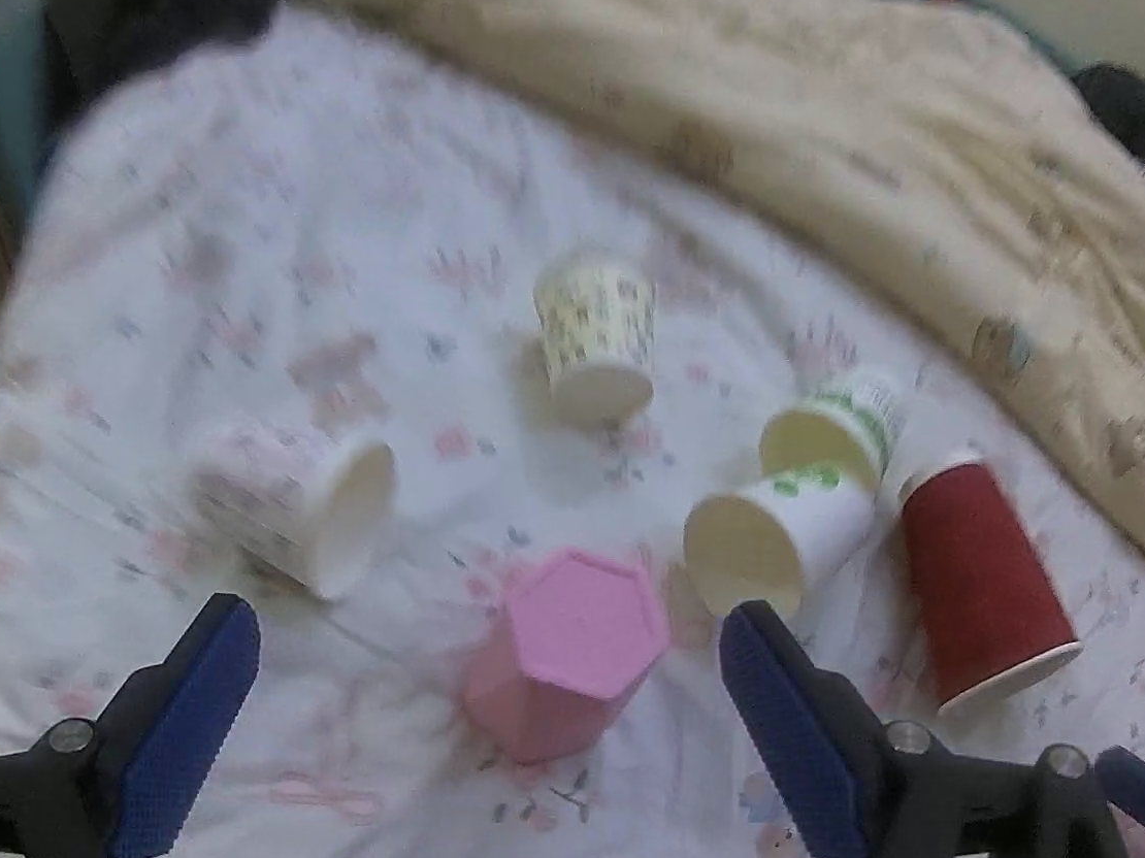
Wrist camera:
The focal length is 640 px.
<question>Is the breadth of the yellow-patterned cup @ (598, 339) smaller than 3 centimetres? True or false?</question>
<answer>False</answer>
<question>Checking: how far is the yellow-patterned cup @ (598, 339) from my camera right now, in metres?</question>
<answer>0.309 metres</answer>
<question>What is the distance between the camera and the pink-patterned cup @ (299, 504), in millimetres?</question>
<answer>233 millimetres</answer>
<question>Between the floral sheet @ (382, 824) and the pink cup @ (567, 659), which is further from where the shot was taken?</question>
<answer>The floral sheet</answer>
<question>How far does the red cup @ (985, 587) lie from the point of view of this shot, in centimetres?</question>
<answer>23.4 centimetres</answer>
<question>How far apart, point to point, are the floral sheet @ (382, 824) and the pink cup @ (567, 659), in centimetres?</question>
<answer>11.6 centimetres</answer>
